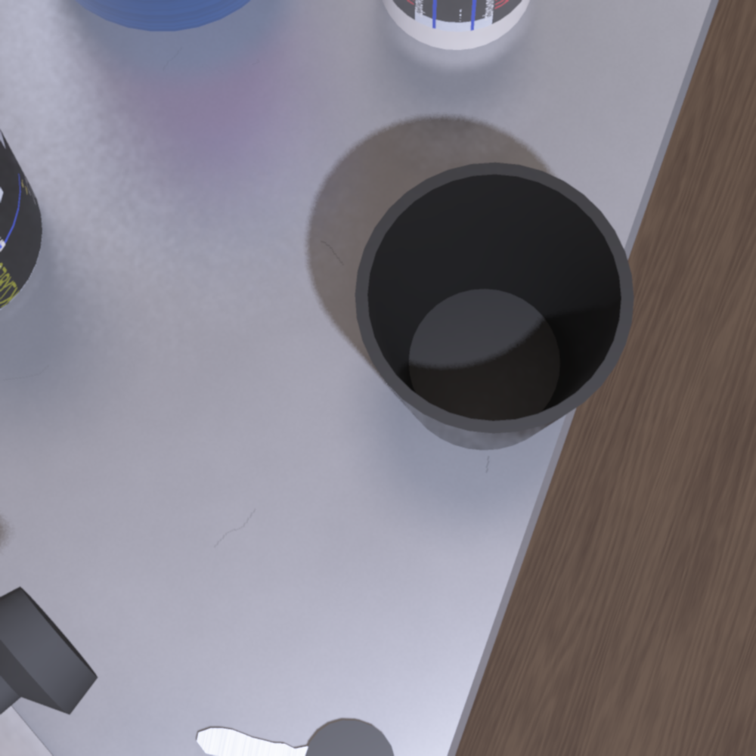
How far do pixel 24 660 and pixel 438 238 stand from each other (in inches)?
7.50

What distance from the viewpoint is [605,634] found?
1.344 meters

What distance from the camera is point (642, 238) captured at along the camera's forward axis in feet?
4.559

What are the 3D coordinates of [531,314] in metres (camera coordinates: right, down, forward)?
(0.042, -0.017, 0.660)

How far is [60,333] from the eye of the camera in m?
0.664

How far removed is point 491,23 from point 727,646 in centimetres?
73.8

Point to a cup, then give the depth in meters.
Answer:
[494,302], 0.661 meters

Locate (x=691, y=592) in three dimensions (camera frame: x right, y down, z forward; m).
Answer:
(0.173, 0.118, 1.348)

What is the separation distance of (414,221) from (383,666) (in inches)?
4.85

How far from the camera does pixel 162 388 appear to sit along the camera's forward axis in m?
0.661

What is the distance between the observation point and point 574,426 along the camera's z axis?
1.368m

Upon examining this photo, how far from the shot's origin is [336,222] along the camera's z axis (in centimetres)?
67.0

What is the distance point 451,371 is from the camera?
657 mm

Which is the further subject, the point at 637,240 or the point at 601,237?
the point at 637,240

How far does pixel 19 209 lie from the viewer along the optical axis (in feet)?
2.057

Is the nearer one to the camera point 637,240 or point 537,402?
point 537,402

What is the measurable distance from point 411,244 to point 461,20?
79 mm

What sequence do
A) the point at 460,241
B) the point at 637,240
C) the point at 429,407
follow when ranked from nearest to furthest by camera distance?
the point at 429,407, the point at 460,241, the point at 637,240
